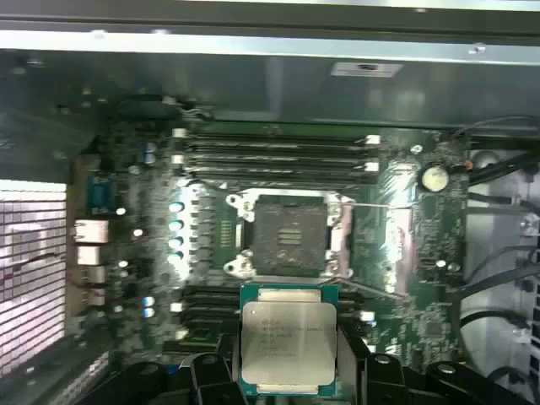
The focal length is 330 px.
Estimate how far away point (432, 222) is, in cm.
29.8
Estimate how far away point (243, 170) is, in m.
0.30
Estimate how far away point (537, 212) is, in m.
0.30
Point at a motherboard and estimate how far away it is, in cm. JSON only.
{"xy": [211, 207], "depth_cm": 30.3}
